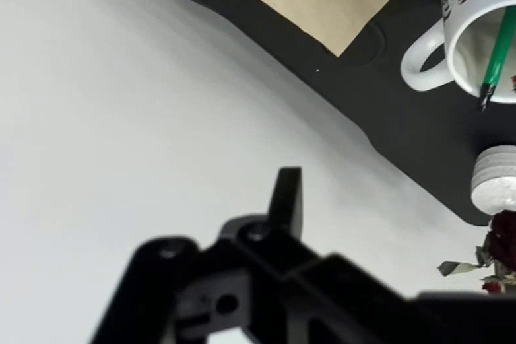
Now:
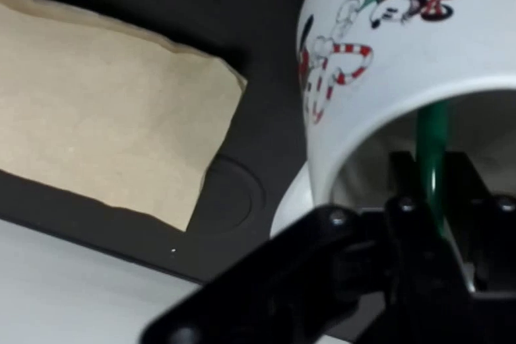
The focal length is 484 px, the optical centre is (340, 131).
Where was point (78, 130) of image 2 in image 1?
out of view
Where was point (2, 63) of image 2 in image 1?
out of view
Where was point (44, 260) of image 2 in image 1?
[214, 64]
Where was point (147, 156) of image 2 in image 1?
[336, 7]
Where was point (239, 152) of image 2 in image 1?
[382, 19]
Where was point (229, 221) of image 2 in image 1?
[357, 61]
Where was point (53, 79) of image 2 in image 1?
out of view
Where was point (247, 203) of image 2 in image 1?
[373, 52]
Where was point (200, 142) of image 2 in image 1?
[368, 6]
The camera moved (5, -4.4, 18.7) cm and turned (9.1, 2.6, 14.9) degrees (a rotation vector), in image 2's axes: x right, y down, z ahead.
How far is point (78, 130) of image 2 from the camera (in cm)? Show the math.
Same point in image 1: out of view, so can't triangulate
Depth by eye ≈ 21.8 cm
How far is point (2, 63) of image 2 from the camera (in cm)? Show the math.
Same point in image 1: out of view, so can't triangulate
Depth by eye ≈ 19.7 cm
